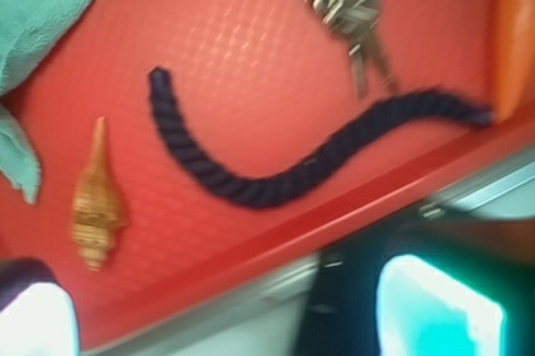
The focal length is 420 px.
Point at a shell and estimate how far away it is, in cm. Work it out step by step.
Location: (98, 214)
Endpoints: (99, 118), (99, 269)
Span in pixels = 269 − 118 = 151 px
Real span ≈ 8.8 cm
Depth = focal length × real span / span in pixels = 420 × 8.8 / 151 = 24.5 cm
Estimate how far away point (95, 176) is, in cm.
23.2
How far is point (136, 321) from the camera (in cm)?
23.7
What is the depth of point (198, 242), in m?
0.247
